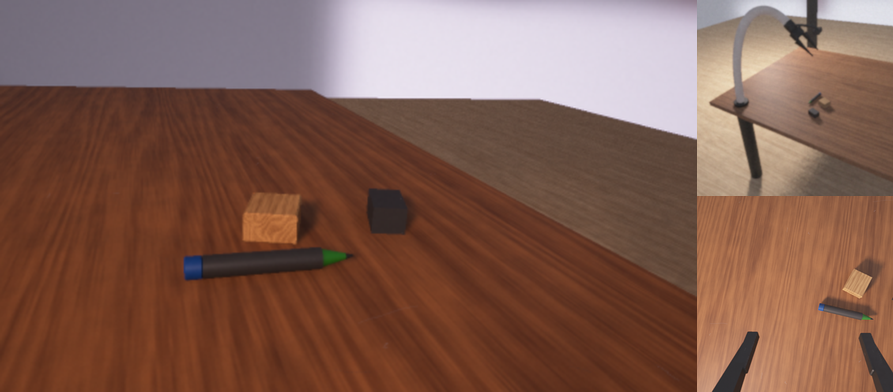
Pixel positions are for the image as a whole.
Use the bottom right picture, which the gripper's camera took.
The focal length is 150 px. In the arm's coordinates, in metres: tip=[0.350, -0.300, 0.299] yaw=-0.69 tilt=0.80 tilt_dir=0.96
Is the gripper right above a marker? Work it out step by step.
Marker: at (843, 312)
Where the gripper would land if it went straight down: (817, 320)
Error right in the picture ≈ 0.062 m
Error up in the picture ≈ 0.022 m
Picture right, in the arm's axes = (cos(yaw), sin(yaw)) = (cos(-0.69), sin(-0.69)) = (0.771, -0.637)
Picture up, in the arm's axes = (-sin(yaw), cos(yaw)) = (0.637, 0.771)
Move = error right * picture right + error up * picture up = 0.062 * (0.771, -0.637) + 0.022 * (0.637, 0.771) = (0.062, -0.023) m
Target = tip + move = (0.350, -0.300) + (0.062, -0.023) = (0.412, -0.323) m
Distance to move = sqrt(0.062^2 + (-0.023)^2) = 0.066 m
Lined up (within 0.02 m)? 0.066 >= 0.02, so no
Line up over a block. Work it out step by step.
Block: at (857, 283)
Where the gripper would land if it went straight down: (817, 320)
Error right in the picture ≈ 0.095 m
Error up in the picture ≈ 0.089 m
Picture right, in the arm's axes = (cos(yaw), sin(yaw)) = (cos(-0.69), sin(-0.69)) = (0.771, -0.637)
Picture up, in the arm's axes = (-sin(yaw), cos(yaw)) = (0.637, 0.771)
Move = error right * picture right + error up * picture up = 0.095 * (0.771, -0.637) + 0.089 * (0.637, 0.771) = (0.130, 0.008) m
Target = tip + move = (0.350, -0.300) + (0.130, 0.008) = (0.480, -0.292) m
Distance to move = sqrt(0.130^2 + 0.008^2) = 0.130 m
Lined up already (within 0.02 m)? 0.130 >= 0.02, so no
